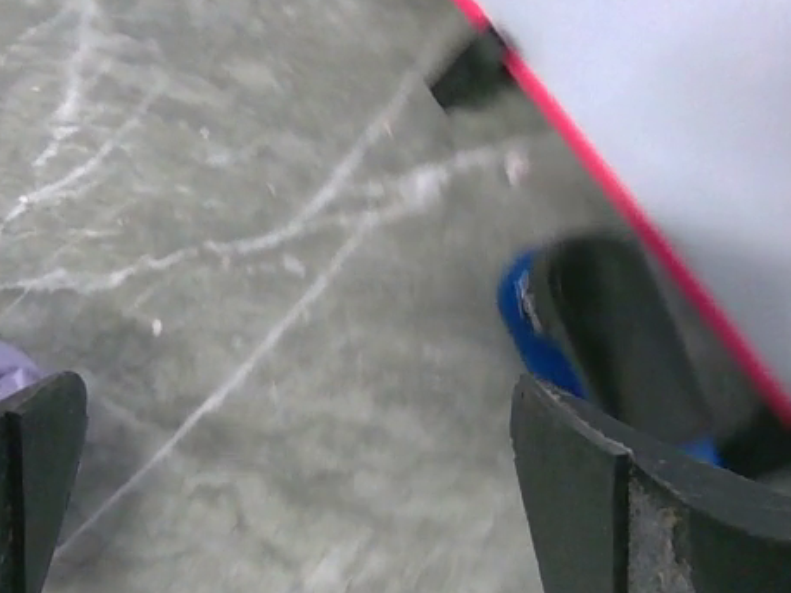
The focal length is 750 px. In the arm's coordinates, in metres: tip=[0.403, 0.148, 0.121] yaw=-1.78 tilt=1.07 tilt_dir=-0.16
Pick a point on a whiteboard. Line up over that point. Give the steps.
Whiteboard: pixel (755, 61)
Spot straight below the gripper: (340, 416)
Error right in the image ≈ 0.117 m
Error up in the image ≈ 0.091 m
Image right, in the arm's axes = (cos(yaw), sin(yaw)) = (cos(-1.78), sin(-1.78)) = (-0.208, -0.978)
Image up, in the arm's axes = (-sin(yaw), cos(yaw)) = (0.978, -0.208)
Move = error right × image right + error up × image up = 0.117 × (-0.208, -0.978) + 0.091 × (0.978, -0.208) = (0.065, -0.133) m
New position = tip + move = (0.403, 0.148) + (0.065, -0.133) = (0.468, 0.015) m
Length of the move = √(0.065² + (-0.133)²) = 0.148 m
Lined up to begin with (within 0.02 m)? 0.148 ≥ 0.02, so no
